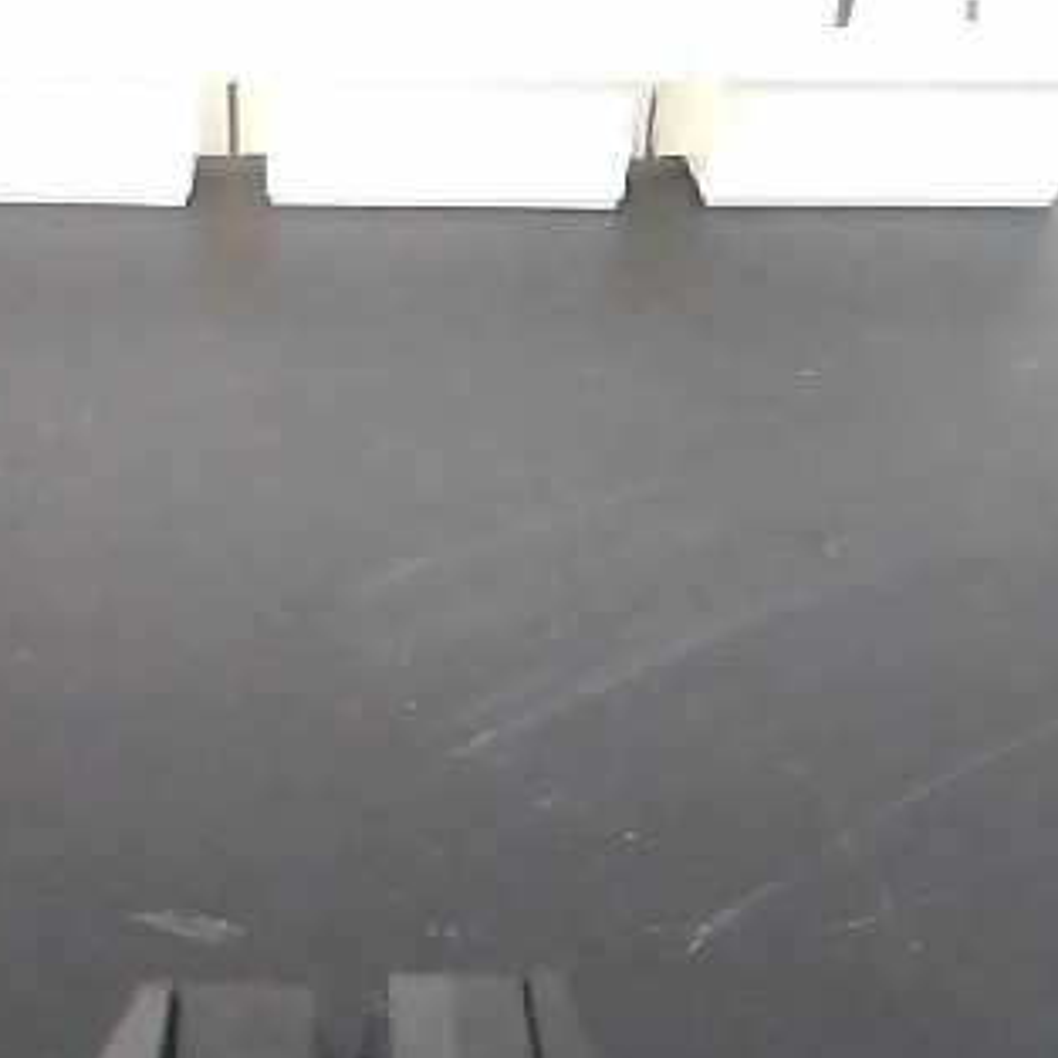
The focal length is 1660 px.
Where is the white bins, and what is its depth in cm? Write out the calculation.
Location: (441, 140)
Opposite edges: (245, 72), (681, 72)
Apparent size = 681 − 245 = 436 px
True size ≈ 14.7 cm
Depth = focal length × true size ÷ apparent size = 1660 × 14.7 ÷ 436 = 56.0 cm
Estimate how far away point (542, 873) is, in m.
0.33
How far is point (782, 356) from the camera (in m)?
0.52
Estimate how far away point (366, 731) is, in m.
0.36
